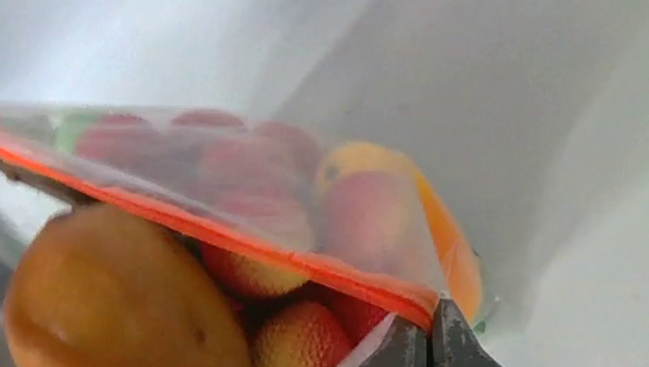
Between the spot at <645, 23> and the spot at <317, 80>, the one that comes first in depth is the spot at <645, 23>.
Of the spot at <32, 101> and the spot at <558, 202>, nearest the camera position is the spot at <558, 202>.
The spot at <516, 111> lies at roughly 37.3 cm from the camera.
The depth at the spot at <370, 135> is 40.6 cm.
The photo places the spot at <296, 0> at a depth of 45.6 cm.
